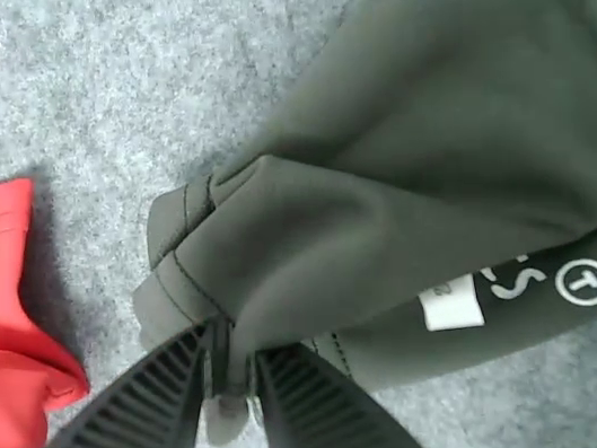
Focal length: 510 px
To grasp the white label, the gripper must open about 1.4 centimeters.
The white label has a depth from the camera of 13.6 centimeters.
